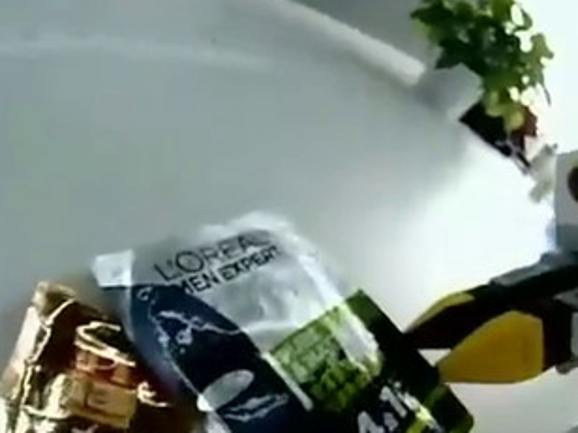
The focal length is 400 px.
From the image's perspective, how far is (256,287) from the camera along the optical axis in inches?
6.82

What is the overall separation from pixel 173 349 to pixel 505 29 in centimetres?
92.6

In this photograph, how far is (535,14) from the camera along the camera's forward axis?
1.712m

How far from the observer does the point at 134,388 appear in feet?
0.363

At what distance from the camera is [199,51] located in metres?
0.366

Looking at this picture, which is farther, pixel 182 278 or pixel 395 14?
pixel 395 14

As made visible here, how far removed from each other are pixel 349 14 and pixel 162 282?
2592 millimetres

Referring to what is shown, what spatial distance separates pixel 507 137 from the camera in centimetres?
99.8

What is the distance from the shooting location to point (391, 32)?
2.227 metres

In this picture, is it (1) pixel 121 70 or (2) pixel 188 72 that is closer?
(1) pixel 121 70

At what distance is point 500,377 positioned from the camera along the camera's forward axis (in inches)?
5.83

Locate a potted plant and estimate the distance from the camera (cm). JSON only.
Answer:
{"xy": [488, 44], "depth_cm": 72.1}

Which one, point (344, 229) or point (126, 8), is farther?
point (126, 8)

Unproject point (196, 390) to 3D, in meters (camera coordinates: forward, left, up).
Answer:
(0.121, 0.031, -0.058)

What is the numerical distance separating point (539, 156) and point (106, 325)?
1.557 meters

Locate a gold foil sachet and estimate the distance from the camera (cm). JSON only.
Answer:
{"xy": [81, 400], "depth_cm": 9.9}

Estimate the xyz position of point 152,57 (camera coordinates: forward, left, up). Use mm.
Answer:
(307, 112, 140)

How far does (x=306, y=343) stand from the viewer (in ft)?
0.524

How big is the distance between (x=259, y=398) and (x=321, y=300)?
0.216 feet
